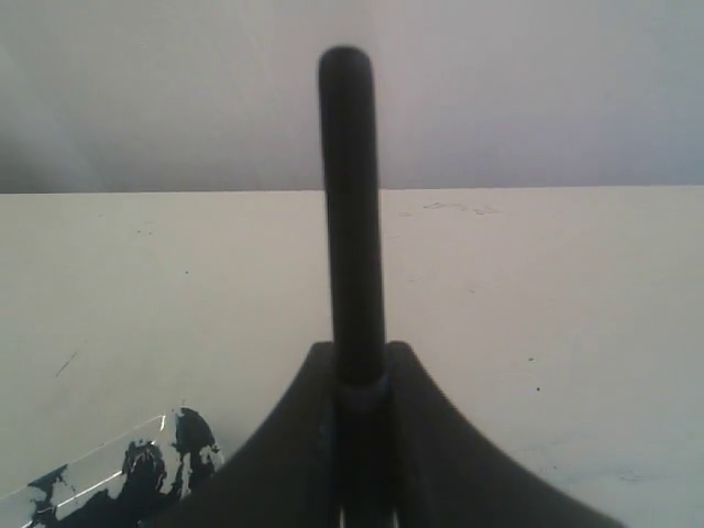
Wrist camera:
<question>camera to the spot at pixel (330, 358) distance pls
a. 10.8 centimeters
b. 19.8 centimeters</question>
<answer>a</answer>
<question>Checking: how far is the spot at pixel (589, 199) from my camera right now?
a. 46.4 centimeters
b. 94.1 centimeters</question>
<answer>a</answer>
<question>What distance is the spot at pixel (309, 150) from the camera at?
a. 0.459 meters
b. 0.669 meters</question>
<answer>b</answer>
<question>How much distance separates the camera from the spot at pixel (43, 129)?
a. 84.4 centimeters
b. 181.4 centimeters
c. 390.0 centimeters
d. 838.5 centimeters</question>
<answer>a</answer>
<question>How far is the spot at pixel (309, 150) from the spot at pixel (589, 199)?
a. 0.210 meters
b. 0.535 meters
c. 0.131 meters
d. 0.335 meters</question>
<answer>d</answer>
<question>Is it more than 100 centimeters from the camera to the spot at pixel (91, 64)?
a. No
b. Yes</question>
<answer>a</answer>
